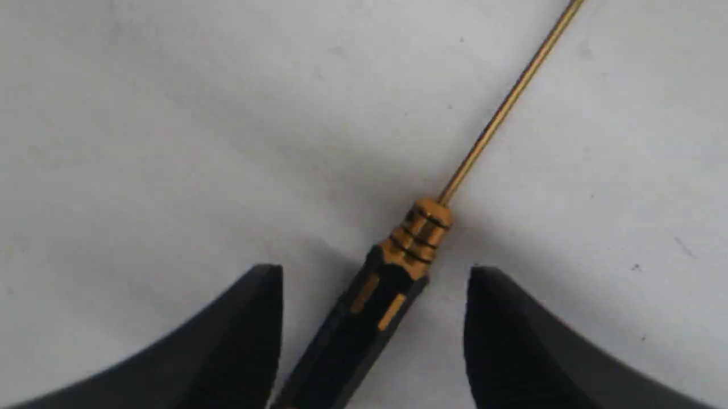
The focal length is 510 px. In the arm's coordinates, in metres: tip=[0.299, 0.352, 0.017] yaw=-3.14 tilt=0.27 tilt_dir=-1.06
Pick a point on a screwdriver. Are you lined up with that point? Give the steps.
Screwdriver: at (392, 284)
Where the gripper would land: (382, 278)
Gap right in the picture ≈ 0.002 m
Gap up in the picture ≈ -0.001 m
Picture right, in the arm's axes = (cos(yaw), sin(yaw)) = (cos(-3.14), sin(-3.14)) = (-1.000, -0.002)
Picture up, in the arm's axes = (-sin(yaw), cos(yaw)) = (0.002, -1.000)
Move = gap right · picture right + gap up · picture up = 0.002 · (-1.000, -0.002) + (-0.001) · (0.002, -1.000) = (-0.002, 0.001) m
Target = tip + move = (0.299, 0.352) + (-0.002, 0.001) = (0.297, 0.353) m
Length of the move = √((-0.002)² + 0.001²) = 0.002 m
Lined up (within 0.02 m)? 0.002 < 0.02, so yes
